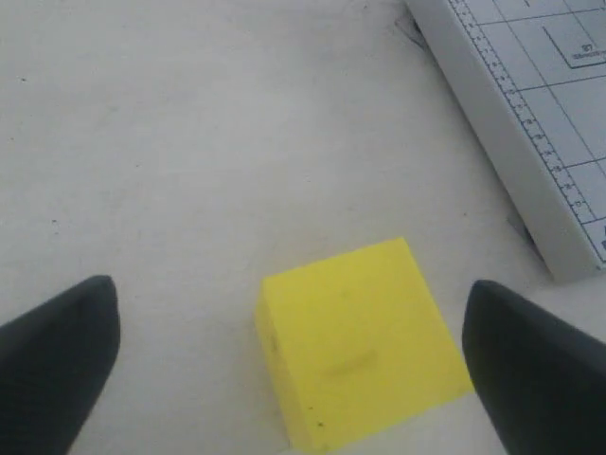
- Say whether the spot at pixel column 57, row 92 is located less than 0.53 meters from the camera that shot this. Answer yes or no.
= yes
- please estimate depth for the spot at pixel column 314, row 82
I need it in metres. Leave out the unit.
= 0.292
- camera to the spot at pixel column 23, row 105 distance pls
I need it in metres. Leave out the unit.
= 0.261
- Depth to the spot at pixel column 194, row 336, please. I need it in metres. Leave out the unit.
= 0.216
